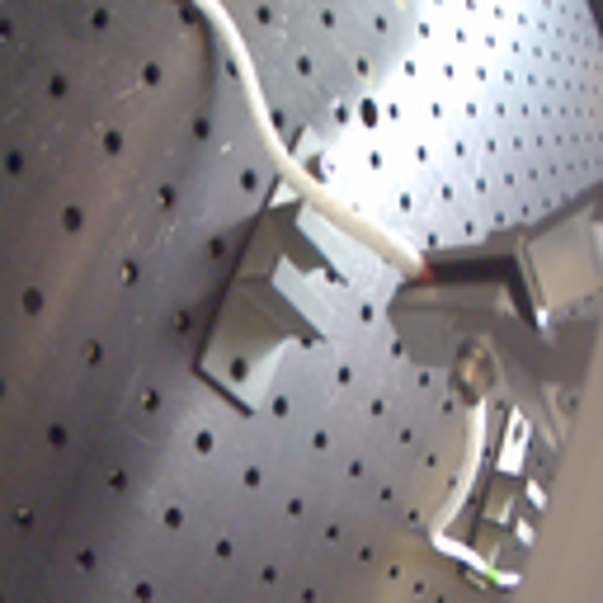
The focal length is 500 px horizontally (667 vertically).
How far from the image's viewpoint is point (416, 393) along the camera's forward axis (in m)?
0.24

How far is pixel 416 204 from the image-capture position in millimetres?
239

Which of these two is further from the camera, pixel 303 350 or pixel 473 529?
pixel 473 529

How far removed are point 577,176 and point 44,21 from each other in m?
0.38

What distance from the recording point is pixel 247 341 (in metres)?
0.18

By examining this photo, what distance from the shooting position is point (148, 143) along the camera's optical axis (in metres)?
0.16

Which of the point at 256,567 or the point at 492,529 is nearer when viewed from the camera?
the point at 256,567

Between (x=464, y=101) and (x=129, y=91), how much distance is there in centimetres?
18.8

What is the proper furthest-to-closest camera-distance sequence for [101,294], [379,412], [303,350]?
[379,412], [303,350], [101,294]

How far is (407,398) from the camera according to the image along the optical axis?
0.774 feet

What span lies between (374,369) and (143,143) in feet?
0.41

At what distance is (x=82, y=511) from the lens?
148 millimetres

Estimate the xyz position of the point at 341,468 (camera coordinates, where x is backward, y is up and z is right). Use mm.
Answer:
(-212, -54, 15)

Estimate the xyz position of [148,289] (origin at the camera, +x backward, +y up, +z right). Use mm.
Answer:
(-161, 4, -53)

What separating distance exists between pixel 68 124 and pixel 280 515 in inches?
5.35

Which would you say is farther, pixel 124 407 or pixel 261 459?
pixel 261 459

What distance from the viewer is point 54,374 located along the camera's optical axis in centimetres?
14.3

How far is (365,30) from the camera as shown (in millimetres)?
218

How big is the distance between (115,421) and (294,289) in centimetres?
6.8

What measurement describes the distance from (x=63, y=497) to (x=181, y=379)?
5.1 centimetres

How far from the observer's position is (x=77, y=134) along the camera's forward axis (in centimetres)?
14.6

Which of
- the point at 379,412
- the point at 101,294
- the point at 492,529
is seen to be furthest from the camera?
the point at 492,529

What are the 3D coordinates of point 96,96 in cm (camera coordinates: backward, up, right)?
(-14.9, 5.2, -6.9)
